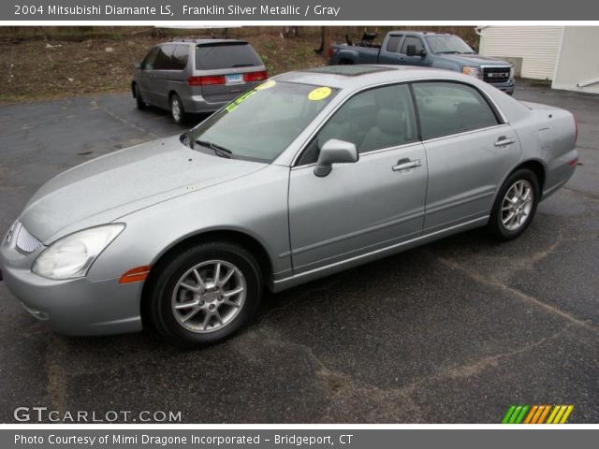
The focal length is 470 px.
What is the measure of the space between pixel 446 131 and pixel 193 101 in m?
6.52

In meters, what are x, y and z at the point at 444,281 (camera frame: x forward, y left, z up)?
(3.62, -1.11, -0.44)

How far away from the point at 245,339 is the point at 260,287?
339mm

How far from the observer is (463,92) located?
3.84 metres

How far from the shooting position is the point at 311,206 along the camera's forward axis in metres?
2.94

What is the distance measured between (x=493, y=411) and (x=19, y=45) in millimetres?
23018

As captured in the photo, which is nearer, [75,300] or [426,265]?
[75,300]

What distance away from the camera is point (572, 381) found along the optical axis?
8.35ft

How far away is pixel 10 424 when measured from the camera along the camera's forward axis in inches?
92.3

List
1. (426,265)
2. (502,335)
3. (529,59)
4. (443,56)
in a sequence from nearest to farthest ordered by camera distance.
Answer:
(502,335) < (426,265) < (443,56) < (529,59)

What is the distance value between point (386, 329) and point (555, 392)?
986 mm

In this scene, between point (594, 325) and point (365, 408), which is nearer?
point (365, 408)

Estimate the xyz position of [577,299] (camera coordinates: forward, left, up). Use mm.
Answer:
(3312, -1957, -531)

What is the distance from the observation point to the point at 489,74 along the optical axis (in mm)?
11023

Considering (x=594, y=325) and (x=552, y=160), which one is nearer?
(x=594, y=325)

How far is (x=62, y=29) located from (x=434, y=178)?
23.2 m

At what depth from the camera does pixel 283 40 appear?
77.6 feet

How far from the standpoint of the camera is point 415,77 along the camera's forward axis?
3598 millimetres

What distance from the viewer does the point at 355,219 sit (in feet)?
10.3

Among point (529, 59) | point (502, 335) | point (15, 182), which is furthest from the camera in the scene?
point (529, 59)

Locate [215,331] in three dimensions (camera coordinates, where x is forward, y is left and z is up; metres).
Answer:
(2.89, 0.52, -0.66)

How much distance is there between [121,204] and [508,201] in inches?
125

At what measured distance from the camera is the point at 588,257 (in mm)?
3924
